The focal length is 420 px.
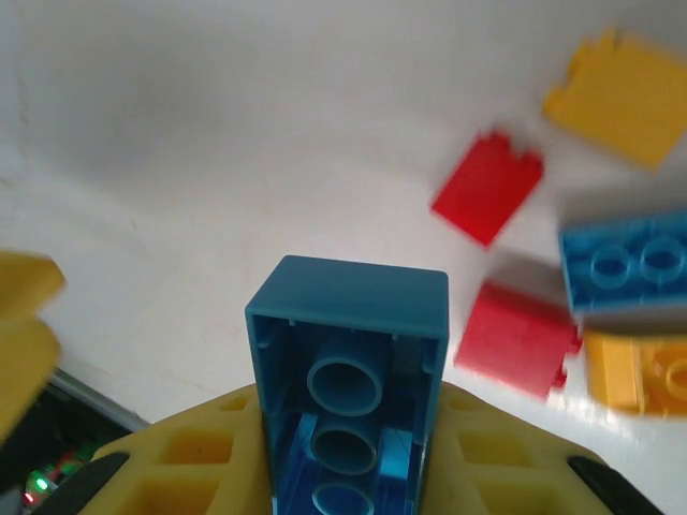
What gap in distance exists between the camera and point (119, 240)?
290 millimetres

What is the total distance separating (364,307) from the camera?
6.8 cm

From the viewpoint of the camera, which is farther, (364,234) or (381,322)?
(364,234)

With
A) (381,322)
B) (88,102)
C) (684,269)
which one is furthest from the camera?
(88,102)

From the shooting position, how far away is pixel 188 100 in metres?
0.244

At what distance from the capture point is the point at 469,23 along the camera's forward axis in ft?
0.589

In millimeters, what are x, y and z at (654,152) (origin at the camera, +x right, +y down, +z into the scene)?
(103, -35, 138)

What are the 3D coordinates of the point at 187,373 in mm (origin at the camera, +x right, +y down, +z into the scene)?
(-106, 80, 290)

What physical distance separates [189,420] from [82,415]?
340 mm

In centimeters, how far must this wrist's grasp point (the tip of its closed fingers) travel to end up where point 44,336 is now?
9.9

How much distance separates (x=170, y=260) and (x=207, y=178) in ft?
0.208

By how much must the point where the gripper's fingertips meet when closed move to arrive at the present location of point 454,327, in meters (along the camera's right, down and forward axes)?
(0.055, 0.001, 0.114)

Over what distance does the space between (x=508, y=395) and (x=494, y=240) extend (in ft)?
0.261

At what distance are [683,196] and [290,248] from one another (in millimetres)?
178

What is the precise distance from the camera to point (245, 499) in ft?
0.186

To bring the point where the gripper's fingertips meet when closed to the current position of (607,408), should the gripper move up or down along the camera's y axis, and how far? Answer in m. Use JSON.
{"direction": "down", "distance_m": 0.034}

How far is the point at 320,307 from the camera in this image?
6.8cm

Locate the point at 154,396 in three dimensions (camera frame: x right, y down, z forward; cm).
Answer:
(-13.8, 10.2, 30.9)

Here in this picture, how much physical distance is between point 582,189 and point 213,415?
168 mm

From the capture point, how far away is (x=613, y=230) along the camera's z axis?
0.507 ft

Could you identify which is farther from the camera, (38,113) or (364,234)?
(38,113)

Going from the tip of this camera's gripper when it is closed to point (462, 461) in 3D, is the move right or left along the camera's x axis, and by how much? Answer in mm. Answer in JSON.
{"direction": "right", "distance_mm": 17}

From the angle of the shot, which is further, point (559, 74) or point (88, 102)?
point (88, 102)

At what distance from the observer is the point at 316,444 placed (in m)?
0.082

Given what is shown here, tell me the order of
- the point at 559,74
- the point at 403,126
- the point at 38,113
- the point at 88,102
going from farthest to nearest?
the point at 38,113
the point at 88,102
the point at 403,126
the point at 559,74

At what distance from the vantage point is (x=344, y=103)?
0.683 feet

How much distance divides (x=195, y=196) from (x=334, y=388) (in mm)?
209
